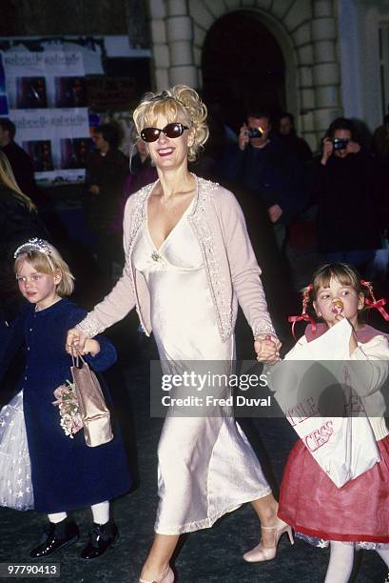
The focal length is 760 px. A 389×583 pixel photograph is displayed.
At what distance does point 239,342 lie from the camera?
282 inches

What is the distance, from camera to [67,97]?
12.1 meters

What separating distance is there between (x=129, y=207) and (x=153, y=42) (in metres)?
9.90

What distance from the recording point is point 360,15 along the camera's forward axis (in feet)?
45.0

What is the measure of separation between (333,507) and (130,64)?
10.6 meters

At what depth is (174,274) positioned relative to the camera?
3.32 metres

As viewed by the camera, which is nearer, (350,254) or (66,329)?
(66,329)

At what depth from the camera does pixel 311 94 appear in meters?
14.0

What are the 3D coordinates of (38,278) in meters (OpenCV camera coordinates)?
(-0.77, -0.06, 3.79)

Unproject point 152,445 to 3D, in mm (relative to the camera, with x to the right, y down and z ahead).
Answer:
(-284, 1043, 5184)

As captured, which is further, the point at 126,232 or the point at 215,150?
the point at 215,150

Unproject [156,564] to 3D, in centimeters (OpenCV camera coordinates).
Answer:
(-17, 119, 334)

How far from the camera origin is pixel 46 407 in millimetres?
3738

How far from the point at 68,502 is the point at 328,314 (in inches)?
61.5

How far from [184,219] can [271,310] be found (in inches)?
182

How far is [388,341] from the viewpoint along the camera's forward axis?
3.24m

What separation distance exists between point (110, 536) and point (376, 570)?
131 cm

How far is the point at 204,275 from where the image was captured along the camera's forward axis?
10.9 ft

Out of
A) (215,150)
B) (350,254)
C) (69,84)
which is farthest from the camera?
(69,84)

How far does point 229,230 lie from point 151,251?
1.17 ft

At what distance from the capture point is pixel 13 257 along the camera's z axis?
14.2 ft

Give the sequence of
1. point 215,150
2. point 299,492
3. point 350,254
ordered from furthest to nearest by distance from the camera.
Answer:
point 215,150, point 350,254, point 299,492

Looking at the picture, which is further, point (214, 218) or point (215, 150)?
point (215, 150)
